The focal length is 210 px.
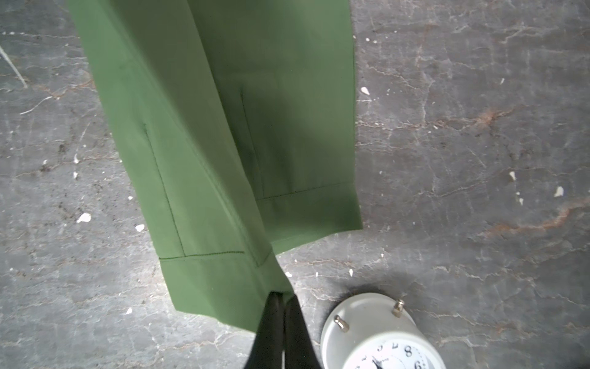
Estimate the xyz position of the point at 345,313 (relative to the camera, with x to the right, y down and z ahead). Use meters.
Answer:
(0.053, 0.104, 0.178)

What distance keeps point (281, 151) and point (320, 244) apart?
8.8 cm

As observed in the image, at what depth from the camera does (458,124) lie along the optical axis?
0.653 feet

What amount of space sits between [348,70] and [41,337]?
1.205ft

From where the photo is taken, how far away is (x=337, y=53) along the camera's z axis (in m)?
0.195

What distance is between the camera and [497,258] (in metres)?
0.197

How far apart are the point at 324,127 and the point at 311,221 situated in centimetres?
8.3

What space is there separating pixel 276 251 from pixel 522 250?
0.236 m

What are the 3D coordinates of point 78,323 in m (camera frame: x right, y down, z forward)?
(-0.189, 0.120, 0.190)

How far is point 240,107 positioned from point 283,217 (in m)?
0.101

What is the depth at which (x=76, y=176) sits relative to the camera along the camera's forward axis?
19.2 centimetres

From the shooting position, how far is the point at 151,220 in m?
0.175

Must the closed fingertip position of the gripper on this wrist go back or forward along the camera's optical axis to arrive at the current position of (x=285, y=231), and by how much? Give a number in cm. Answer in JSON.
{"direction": "forward", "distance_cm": 9.5}

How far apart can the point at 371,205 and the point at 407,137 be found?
7.0cm

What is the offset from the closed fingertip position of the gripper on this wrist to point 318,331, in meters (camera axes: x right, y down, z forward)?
(0.032, 0.078, 0.098)

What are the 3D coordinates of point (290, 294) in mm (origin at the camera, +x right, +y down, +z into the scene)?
(3, 46, 92)

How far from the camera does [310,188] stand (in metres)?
0.192

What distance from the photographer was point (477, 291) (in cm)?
19.6

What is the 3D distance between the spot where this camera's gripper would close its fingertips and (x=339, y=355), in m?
0.100

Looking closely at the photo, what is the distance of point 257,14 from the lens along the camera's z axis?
0.191 metres

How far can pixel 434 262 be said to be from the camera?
7.71 inches

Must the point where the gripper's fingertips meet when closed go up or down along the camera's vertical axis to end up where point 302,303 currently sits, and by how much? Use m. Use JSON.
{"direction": "down", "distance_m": 0.053}
